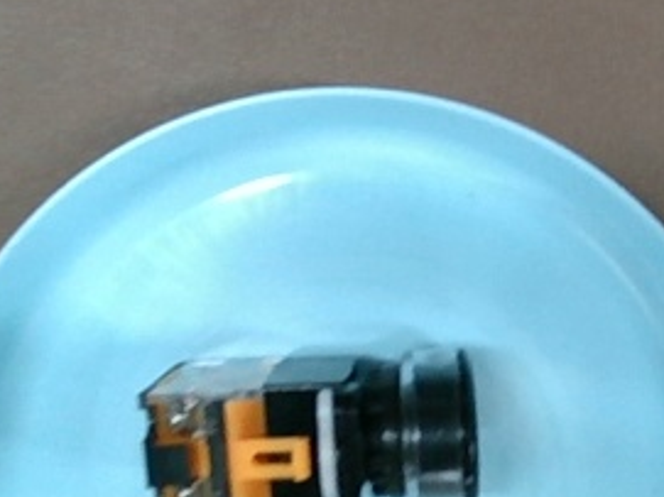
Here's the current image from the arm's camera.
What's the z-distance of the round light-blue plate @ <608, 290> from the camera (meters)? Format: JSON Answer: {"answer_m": 0.204}
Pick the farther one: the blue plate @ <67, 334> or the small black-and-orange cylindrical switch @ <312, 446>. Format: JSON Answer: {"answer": "blue plate"}
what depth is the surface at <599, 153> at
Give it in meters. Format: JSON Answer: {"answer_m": 0.212}
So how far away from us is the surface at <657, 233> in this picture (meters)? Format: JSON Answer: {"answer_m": 0.195}
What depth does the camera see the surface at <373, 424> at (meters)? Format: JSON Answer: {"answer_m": 0.191}
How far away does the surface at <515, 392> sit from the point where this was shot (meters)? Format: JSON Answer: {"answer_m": 0.211}
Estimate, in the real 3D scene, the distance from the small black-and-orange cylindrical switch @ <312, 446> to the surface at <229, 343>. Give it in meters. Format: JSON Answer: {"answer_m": 0.040}
